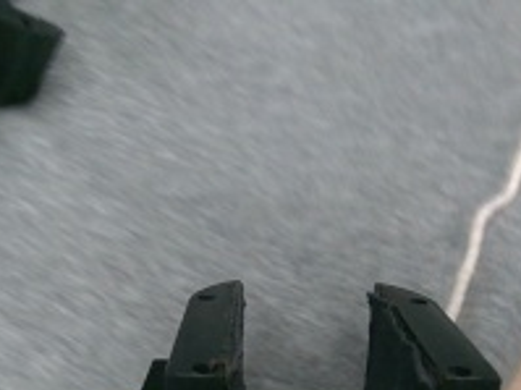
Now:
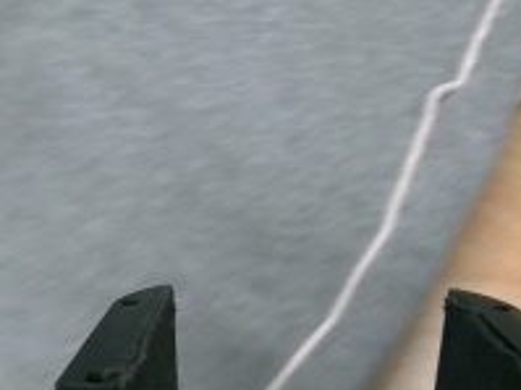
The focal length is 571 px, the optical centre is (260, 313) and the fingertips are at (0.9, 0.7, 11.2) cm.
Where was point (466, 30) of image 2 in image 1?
[518, 123]
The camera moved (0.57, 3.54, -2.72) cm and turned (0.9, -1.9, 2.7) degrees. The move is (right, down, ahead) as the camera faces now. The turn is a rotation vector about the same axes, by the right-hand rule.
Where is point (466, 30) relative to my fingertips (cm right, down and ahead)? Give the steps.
Match in image 1: (518, 123)
Lens distortion: small
Corrected for the turn = (518, 123) rotated by (-0.9, 1.9, -2.7) degrees = (531, 118)
Parallax in y = 118 - 30 = 88 px
Pixels from centre = 118 - 313 = -195 px
Depth = (focal length · move down - pixels from centre · move ahead) / parallax = (571 · 3.54 - (-195) · (-2.72)) / 88 = (2021.34 - 530.4) / 88 = 1490.94 / 88 = 16.9 cm
Right of the camera = (x - centre x) · depth / focal length = (466 - 260) · 16.9 / 571 = 6.1 cm
Down from the camera = (y - centre y) · depth / focal length = (30 - 313) · 16.9 / 571 = -8.4 cm
From the fingertips = (right, down, depth) - fingertips = (6.1, -8.4, 16.9) - (0.9, 0.7, 11.2) = (5.2, -9.1, 5.7) cm
Between the fingers? no
